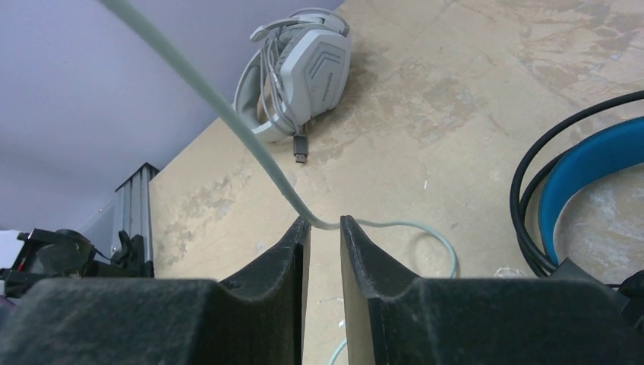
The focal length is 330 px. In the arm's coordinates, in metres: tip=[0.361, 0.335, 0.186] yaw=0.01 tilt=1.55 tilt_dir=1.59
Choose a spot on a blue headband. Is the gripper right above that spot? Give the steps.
Blue headband: at (609, 151)
Going straight down, the gripper lands at: (433, 315)
Error right in the image ≈ 0.153 m
Error up in the image ≈ 0.081 m
Image right, in the arm's axes = (cos(yaw), sin(yaw)) = (cos(0.01), sin(0.01)) = (1.000, 0.010)
Image up, in the arm's axes = (-sin(yaw), cos(yaw)) = (-0.010, 1.000)
Move = error right × image right + error up × image up = 0.153 × (1.000, 0.010) + 0.081 × (-0.010, 1.000) = (0.152, 0.083) m
New position = tip + move = (0.361, 0.335) + (0.152, 0.083) = (0.513, 0.418) m
Distance to move = √(0.152² + 0.083²) = 0.173 m
Lined up (within 0.02 m)? 0.173 ≥ 0.02, so no
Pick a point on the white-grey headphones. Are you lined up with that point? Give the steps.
White-grey headphones: at (302, 56)
Going straight down, the gripper lands at: (433, 315)
Error right in the image ≈ -0.071 m
Error up in the image ≈ 0.284 m
Image right, in the arm's axes = (cos(yaw), sin(yaw)) = (cos(0.01), sin(0.01)) = (1.000, 0.010)
Image up, in the arm's axes = (-sin(yaw), cos(yaw)) = (-0.010, 1.000)
Move = error right × image right + error up × image up = -0.071 × (1.000, 0.010) + 0.284 × (-0.010, 1.000) = (-0.074, 0.283) m
New position = tip + move = (0.361, 0.335) + (-0.074, 0.283) = (0.287, 0.618) m
Distance to move = √((-0.074)² + 0.283²) = 0.293 m
Lined up (within 0.02 m)? 0.293 ≥ 0.02, so no
